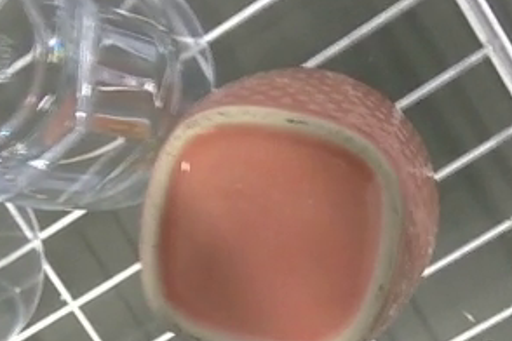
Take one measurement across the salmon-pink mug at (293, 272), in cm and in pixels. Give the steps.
Actual size ≈ 5.3 cm
Edges: (158, 159), (370, 336)
Size in the image = √((370 − 158)² + (336 − 159)²) = 276 px
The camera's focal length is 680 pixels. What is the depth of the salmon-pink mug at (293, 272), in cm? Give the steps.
Depth = focal length × actual size / size in the image = 680 × 5.3 / 276 = 13.1 cm
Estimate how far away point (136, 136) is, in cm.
17.1
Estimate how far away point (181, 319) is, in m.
0.14
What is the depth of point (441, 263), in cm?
26.5
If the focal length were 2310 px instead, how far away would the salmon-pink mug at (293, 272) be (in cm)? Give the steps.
Depth = focal length × actual size / size in the image = 2310 × 5.3 / 276 = 44.4 cm
